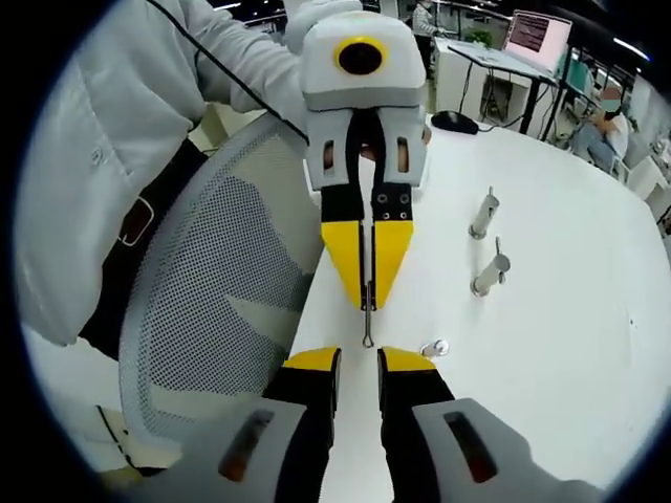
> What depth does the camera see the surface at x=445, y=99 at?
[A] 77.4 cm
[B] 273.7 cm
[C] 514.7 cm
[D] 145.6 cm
D
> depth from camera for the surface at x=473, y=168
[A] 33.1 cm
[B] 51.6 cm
A
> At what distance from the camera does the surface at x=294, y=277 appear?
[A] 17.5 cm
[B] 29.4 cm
B
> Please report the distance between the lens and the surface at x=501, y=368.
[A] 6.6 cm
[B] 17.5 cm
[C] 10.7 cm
B
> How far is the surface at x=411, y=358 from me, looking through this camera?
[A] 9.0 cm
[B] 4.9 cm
A
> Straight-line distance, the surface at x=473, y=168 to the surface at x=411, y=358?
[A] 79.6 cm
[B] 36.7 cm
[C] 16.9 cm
B
